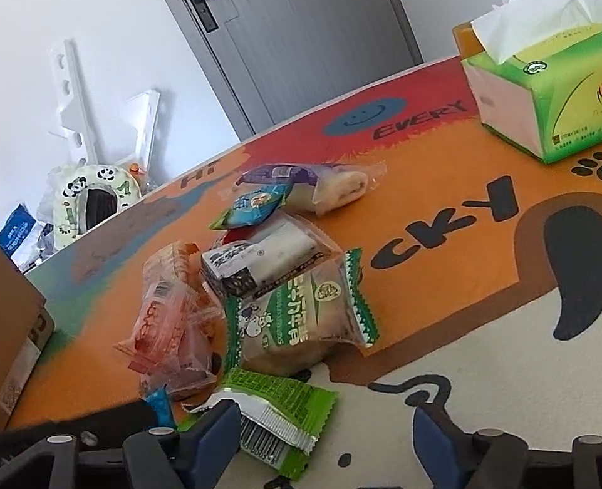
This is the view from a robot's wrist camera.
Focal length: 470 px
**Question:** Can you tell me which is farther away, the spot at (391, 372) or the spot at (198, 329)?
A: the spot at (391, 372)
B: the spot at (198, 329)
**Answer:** B

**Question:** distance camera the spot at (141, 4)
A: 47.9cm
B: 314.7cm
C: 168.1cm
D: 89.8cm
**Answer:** C

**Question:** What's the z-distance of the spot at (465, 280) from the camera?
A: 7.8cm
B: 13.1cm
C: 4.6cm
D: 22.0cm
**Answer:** D

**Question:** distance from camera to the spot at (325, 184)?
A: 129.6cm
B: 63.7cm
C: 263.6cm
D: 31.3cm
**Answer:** D

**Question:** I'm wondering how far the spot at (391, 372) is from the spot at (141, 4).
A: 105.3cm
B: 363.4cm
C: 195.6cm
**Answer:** C

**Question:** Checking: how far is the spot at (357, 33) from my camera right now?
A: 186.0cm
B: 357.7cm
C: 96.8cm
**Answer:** A

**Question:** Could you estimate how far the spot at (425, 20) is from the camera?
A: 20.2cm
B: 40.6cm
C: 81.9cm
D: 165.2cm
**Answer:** D

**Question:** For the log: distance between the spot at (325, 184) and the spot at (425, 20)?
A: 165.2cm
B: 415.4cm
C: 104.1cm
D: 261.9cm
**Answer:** A

